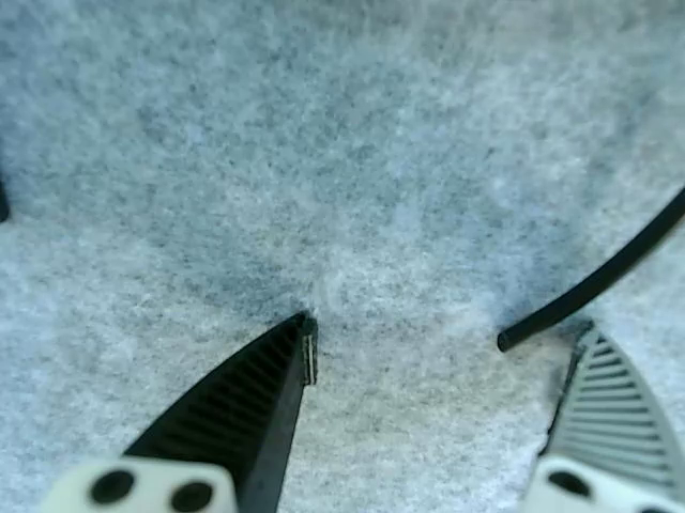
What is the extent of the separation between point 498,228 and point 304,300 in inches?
1.82

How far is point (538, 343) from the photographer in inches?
4.67

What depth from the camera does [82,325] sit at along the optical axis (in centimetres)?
12.1

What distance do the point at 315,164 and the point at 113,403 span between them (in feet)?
0.309

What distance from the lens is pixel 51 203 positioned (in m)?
0.102

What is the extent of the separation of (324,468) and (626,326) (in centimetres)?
9.5

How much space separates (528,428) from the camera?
137 millimetres

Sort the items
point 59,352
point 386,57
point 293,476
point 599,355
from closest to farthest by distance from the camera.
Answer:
1. point 386,57
2. point 599,355
3. point 59,352
4. point 293,476

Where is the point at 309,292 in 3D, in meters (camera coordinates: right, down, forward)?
(-0.007, 0.008, 0.112)

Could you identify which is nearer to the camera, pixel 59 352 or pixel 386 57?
pixel 386 57

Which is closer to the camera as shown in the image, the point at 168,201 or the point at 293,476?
the point at 168,201

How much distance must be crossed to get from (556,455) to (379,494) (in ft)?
0.312

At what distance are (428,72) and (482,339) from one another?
0.066m

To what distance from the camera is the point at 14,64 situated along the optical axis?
0.086 metres

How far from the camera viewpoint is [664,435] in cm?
8.3

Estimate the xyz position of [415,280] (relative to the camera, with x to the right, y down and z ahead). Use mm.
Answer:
(17, 5, 109)

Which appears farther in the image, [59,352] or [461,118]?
[59,352]

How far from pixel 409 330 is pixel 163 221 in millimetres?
62

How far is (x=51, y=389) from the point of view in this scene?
0.441 feet

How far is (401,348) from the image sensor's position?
0.121 meters

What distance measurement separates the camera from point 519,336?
0.374 ft

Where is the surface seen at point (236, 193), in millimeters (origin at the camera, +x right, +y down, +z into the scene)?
(-21, -13, 98)

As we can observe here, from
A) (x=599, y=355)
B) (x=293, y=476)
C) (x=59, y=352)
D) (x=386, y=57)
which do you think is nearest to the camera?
(x=386, y=57)
